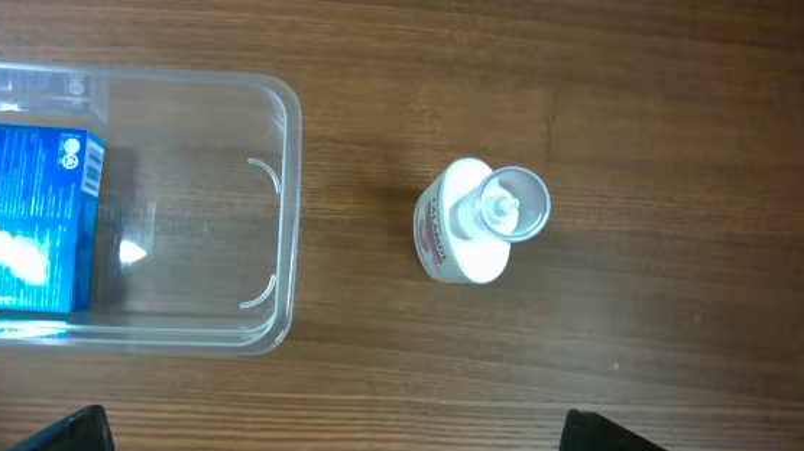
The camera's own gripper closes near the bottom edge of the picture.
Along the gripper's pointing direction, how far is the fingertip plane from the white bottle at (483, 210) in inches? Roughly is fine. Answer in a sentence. Depth-wise, along the approach, the white bottle at (483, 210) lies in front of the fingers by 4 inches.
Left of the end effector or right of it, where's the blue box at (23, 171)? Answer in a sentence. The lateral correction needed for the blue box at (23, 171) is to the left.
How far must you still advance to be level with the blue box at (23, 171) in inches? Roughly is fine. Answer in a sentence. In the pointing direction, the distance still to close between the jaws and the blue box at (23, 171) is 8 inches.
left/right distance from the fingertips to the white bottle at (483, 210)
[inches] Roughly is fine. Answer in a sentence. Taken left-right from the claw, the white bottle at (483, 210) is located 2 inches right.
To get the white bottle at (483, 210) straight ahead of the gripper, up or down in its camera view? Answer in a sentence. From the wrist cam's viewpoint, getting the tool on the white bottle at (483, 210) means going up.
